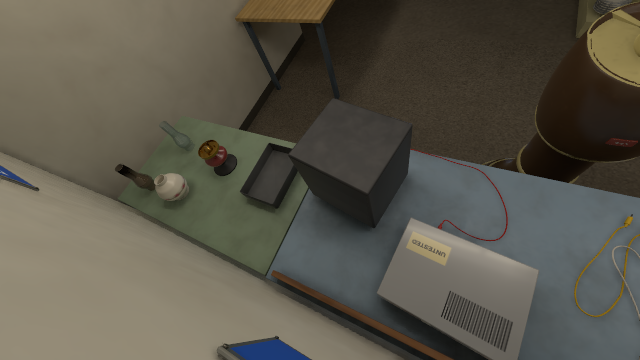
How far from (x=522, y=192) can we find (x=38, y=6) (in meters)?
2.196

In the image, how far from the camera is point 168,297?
1.008 ft

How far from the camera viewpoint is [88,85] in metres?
1.407

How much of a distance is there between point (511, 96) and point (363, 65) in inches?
52.44

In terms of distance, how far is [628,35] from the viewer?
717 millimetres

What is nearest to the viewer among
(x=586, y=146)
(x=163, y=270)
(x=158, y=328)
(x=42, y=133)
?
(x=158, y=328)

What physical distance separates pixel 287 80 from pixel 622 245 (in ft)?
8.960

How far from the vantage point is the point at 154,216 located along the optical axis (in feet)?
4.488

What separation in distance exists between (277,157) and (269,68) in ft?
5.138

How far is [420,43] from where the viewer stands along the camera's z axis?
2.561 meters

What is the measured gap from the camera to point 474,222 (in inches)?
34.59

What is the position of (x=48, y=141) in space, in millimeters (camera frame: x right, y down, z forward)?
(-1414, -200, 1325)

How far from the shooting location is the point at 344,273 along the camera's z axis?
90.6 centimetres

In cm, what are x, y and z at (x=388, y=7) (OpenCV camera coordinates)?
(79.9, -201.3, 296.8)

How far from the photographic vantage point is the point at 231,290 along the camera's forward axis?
53.4cm

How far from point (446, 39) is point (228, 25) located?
6.685 feet

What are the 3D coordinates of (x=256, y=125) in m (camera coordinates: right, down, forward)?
(-0.648, -0.556, 2.597)

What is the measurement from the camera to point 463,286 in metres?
0.723

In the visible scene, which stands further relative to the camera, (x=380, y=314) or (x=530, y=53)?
(x=530, y=53)

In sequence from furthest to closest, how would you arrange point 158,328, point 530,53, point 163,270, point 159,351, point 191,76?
point 530,53
point 191,76
point 163,270
point 158,328
point 159,351

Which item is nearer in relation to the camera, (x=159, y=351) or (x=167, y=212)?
(x=159, y=351)

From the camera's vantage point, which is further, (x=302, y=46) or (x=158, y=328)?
(x=302, y=46)

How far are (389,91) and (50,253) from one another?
8.095ft
